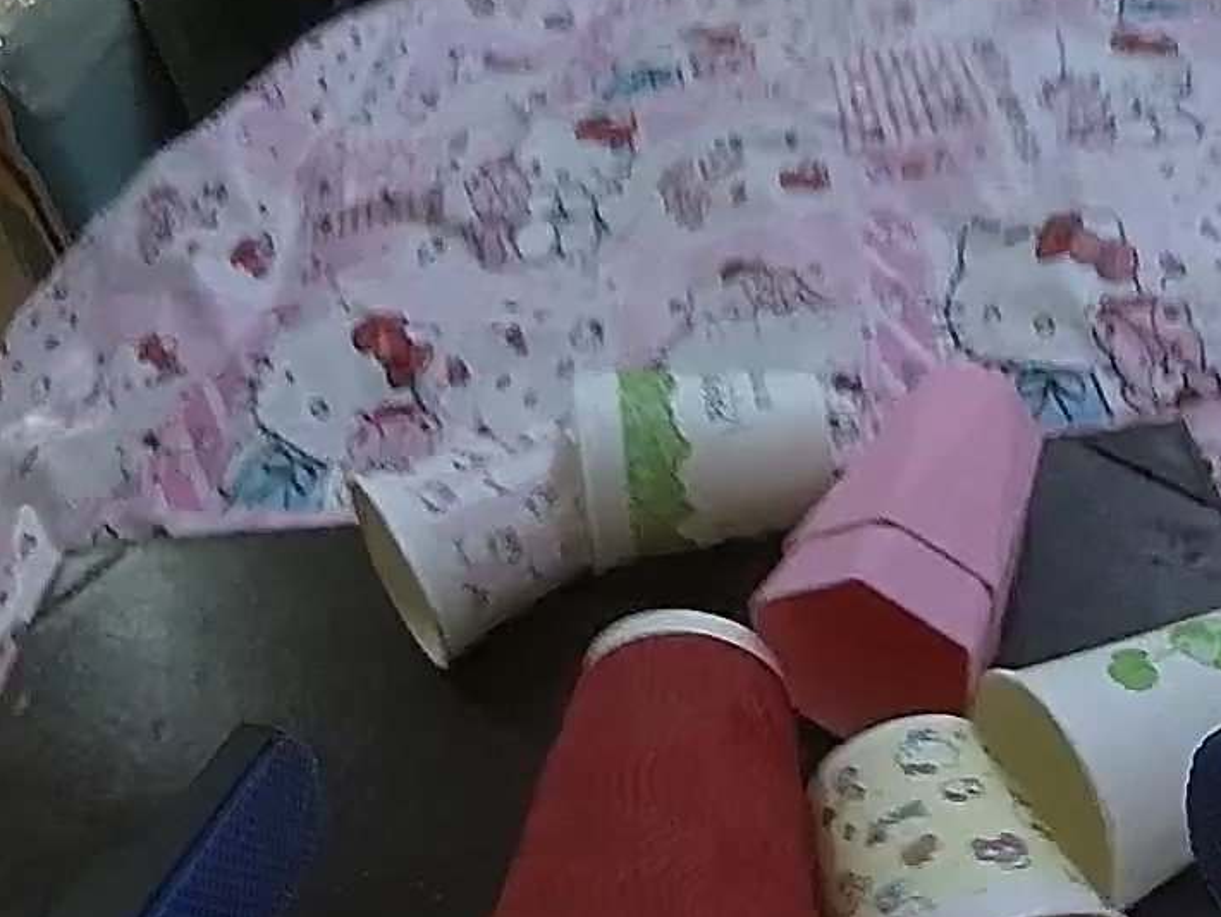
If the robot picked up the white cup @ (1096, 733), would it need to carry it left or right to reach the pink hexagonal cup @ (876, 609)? left
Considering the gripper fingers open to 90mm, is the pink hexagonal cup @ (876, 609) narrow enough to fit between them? yes
